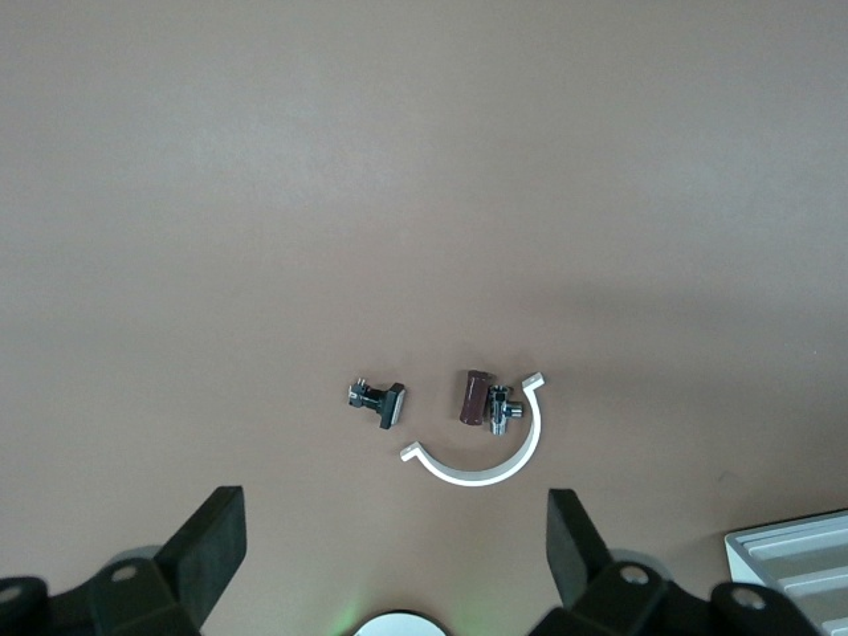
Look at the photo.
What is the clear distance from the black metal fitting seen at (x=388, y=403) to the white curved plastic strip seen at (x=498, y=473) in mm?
35
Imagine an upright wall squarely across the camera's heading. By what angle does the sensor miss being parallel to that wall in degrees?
78
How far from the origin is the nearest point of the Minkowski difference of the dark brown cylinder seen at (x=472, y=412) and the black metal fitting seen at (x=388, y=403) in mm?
70
